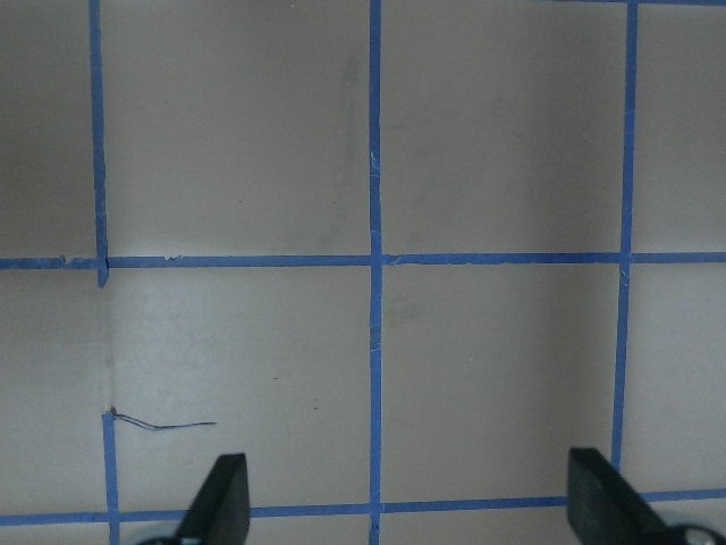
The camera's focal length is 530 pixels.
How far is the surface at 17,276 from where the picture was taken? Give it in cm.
47.0

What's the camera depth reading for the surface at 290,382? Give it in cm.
49.4

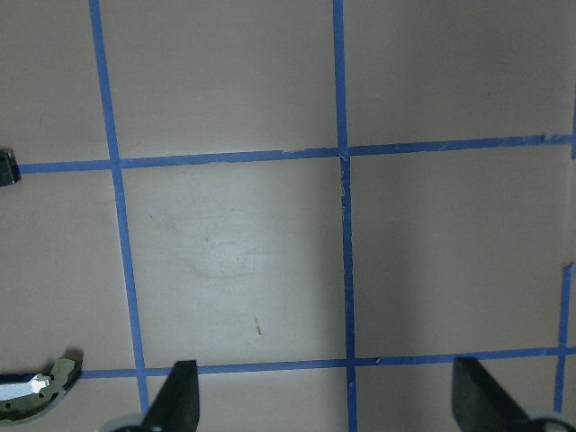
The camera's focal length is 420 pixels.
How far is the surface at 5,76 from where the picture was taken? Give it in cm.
42.3

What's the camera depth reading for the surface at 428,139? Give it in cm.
43.5

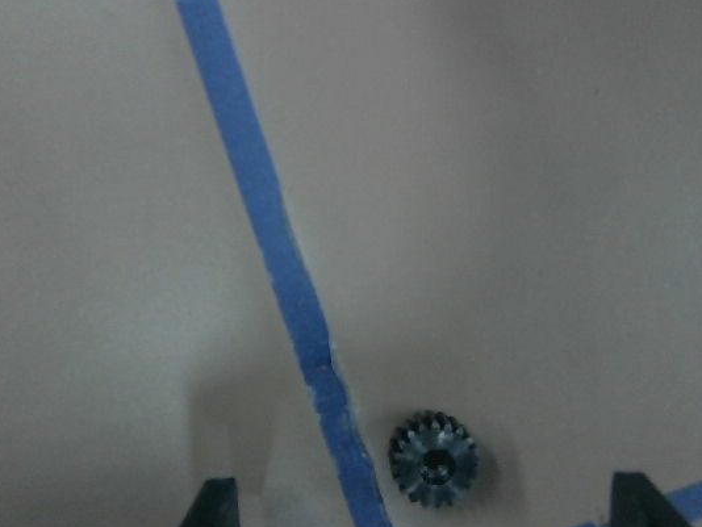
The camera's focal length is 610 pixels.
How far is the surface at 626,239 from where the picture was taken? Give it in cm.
15.6

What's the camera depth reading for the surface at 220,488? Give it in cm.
13.9

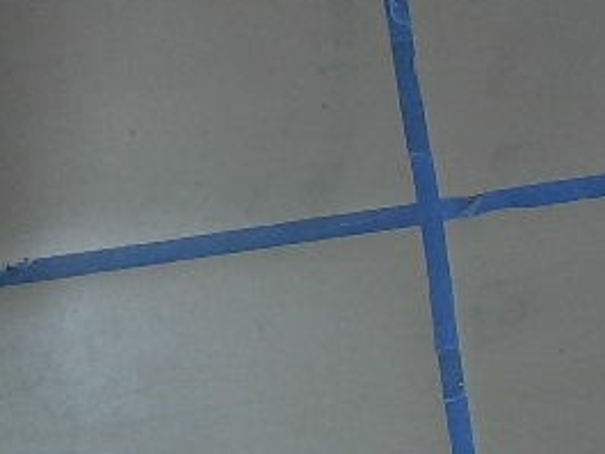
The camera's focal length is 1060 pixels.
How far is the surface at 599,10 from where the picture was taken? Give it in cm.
44.8

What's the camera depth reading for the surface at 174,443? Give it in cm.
49.1

